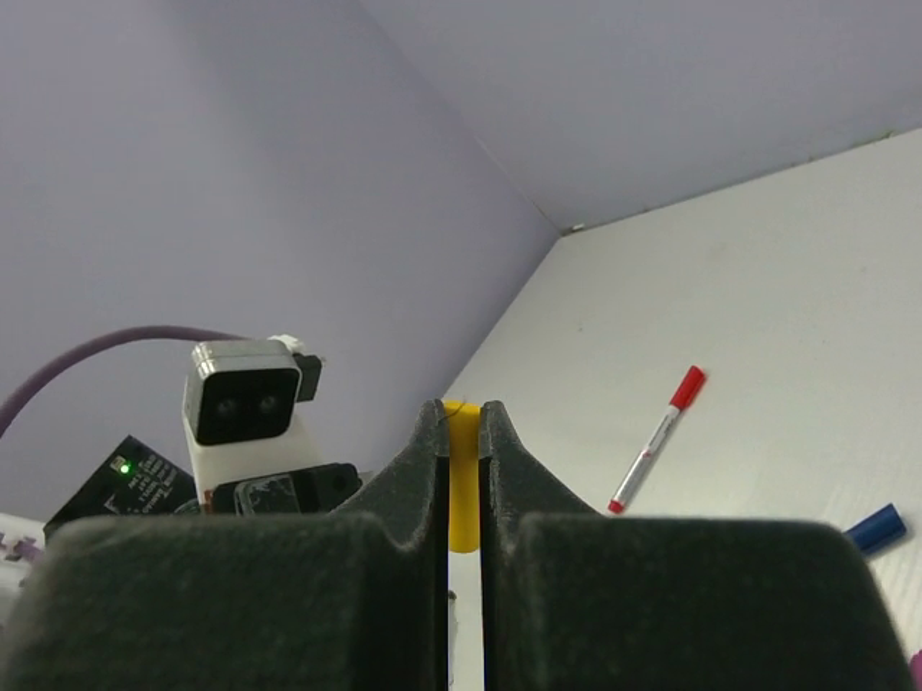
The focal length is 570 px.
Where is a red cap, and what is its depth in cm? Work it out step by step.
Position in the image: (693, 382)
Opposite edges: (677, 408), (700, 368)
Size in pixels = √((700 - 677)² + (408 - 368)²) = 46 px
Real size ≈ 3.9 cm
Depth = focal length × real size / size in pixels = 570 × 3.9 / 46 = 48.3 cm
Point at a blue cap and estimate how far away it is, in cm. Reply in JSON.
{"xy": [882, 529], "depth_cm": 28.6}
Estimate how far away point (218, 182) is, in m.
0.742
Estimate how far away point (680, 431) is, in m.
0.449
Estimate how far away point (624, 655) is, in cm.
3.0
